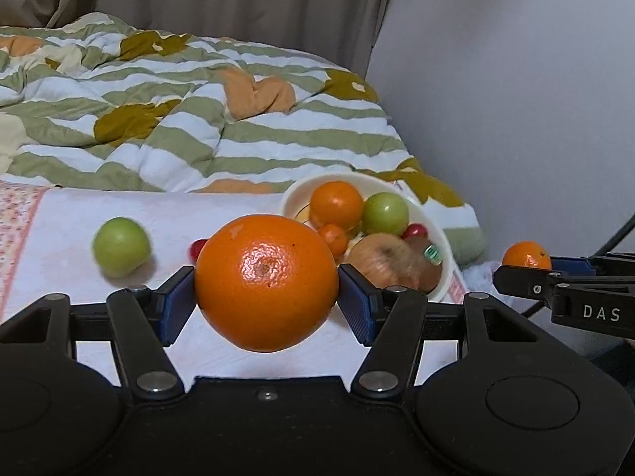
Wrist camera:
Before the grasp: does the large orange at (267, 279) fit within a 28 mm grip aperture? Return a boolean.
false

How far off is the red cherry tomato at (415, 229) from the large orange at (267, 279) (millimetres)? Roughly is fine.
324 mm

